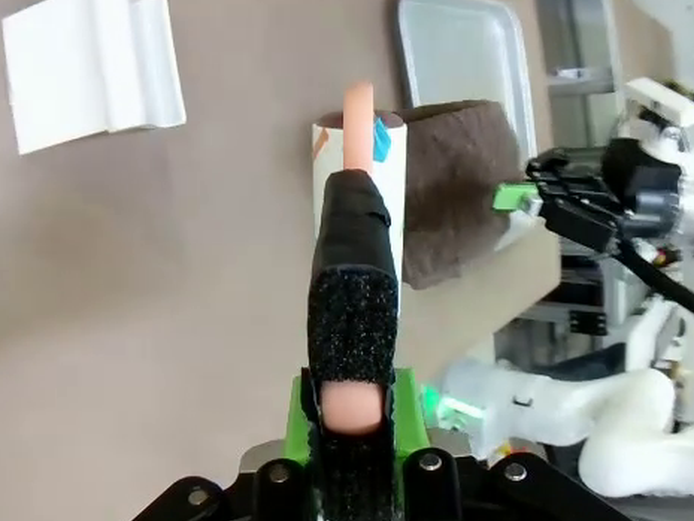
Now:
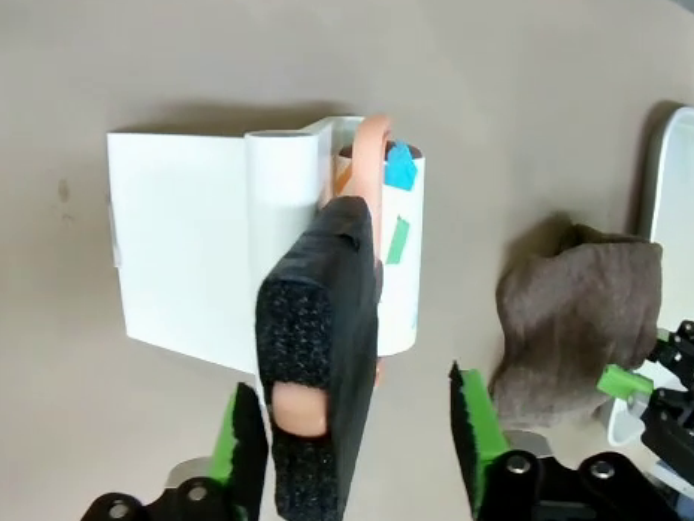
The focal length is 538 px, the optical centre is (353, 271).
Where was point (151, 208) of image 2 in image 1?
[30, 55]
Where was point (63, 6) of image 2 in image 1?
out of view
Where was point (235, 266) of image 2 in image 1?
[85, 61]
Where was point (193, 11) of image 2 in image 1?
out of view
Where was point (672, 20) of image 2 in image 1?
out of view
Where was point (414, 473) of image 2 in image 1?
[268, 290]
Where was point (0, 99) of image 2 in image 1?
out of view
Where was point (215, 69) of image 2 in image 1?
out of view
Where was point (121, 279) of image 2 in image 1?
[12, 117]
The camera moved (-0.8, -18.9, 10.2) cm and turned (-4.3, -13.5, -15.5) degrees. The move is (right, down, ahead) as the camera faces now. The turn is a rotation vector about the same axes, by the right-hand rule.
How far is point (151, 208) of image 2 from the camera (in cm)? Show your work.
Match in image 1: (30, 55)
Lens distortion: too large to triangulate
Depth by eye ≈ 22.7 cm
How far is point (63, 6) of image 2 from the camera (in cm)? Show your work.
Match in image 1: out of view, so can't triangulate
Depth by eye ≈ 19.9 cm
